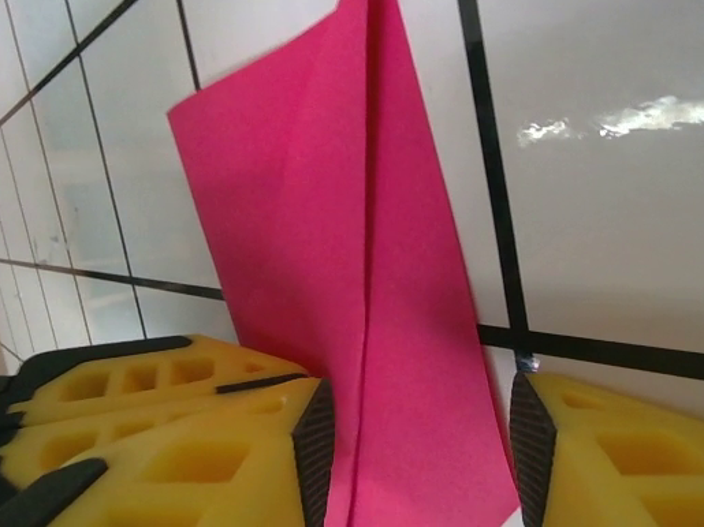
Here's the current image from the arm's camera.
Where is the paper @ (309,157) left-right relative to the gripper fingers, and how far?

Just about 1.0 in left.

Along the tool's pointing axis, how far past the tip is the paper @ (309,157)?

That'd be 1.7 in.

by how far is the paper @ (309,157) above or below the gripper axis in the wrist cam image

1.1 in up in the wrist view.

